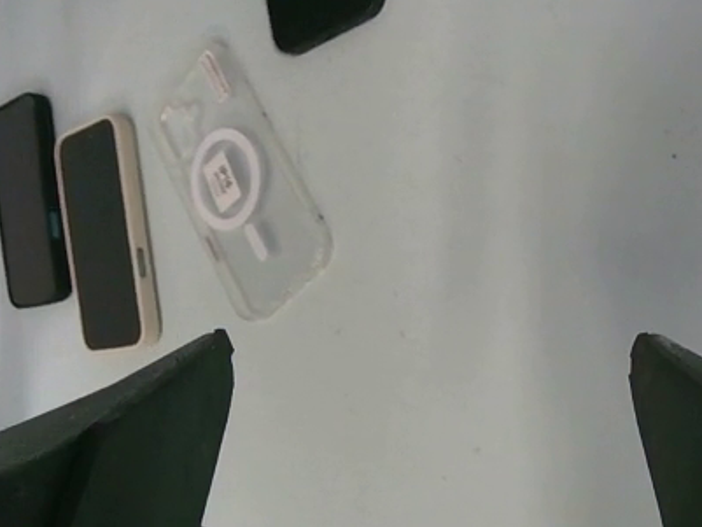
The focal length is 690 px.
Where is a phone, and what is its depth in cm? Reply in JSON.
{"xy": [97, 154], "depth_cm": 43.7}
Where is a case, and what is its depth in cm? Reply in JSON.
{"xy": [256, 216], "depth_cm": 36.9}
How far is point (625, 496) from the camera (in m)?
0.274
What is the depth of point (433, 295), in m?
0.318
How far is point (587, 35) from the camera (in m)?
0.270
